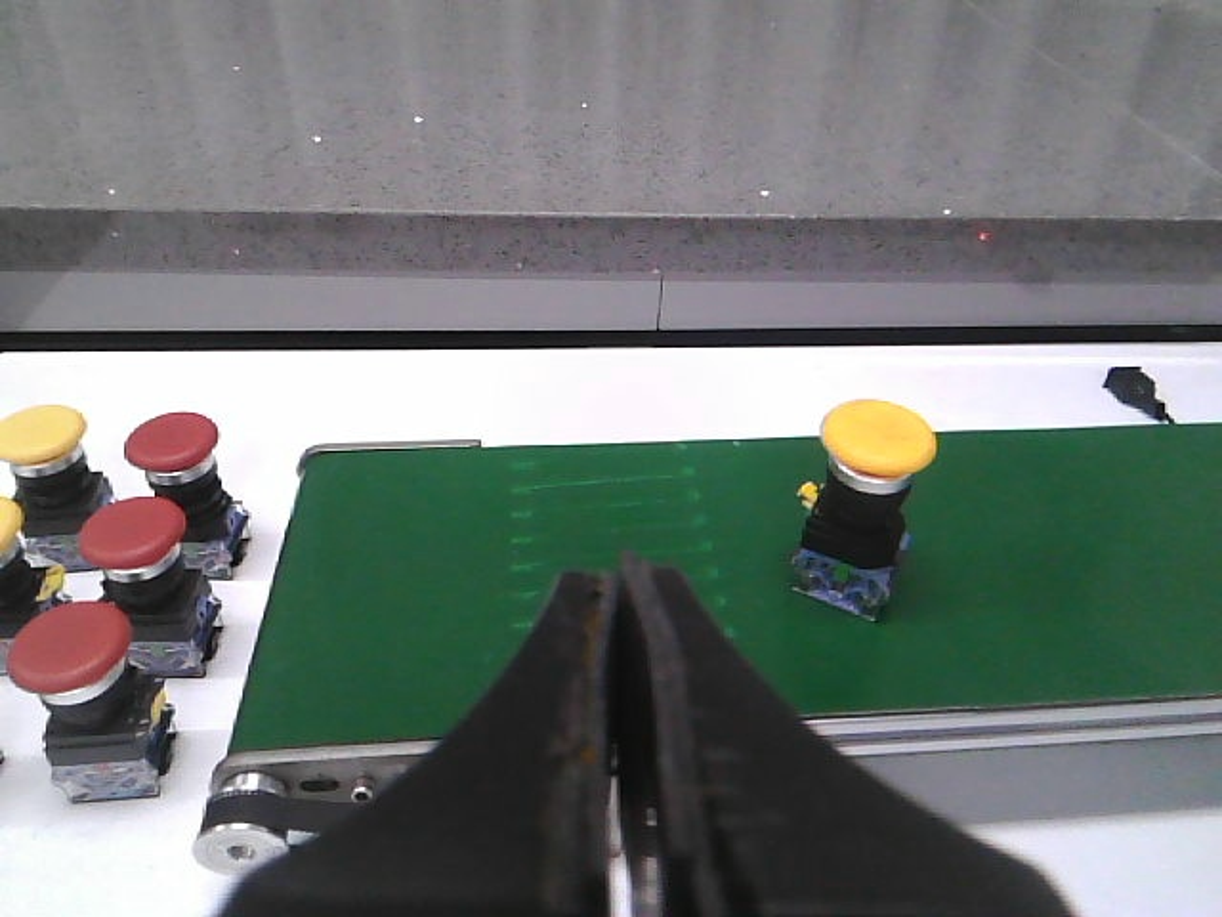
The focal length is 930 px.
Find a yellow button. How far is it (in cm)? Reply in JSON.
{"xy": [875, 438], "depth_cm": 32.2}
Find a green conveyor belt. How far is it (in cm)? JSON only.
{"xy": [1062, 572], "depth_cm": 37.0}
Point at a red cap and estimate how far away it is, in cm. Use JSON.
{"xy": [73, 640], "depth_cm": 32.1}
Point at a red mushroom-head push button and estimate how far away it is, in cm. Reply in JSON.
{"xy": [134, 535], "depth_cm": 36.2}
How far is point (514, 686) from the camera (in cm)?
8.5
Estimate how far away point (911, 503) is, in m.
0.40
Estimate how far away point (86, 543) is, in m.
0.36
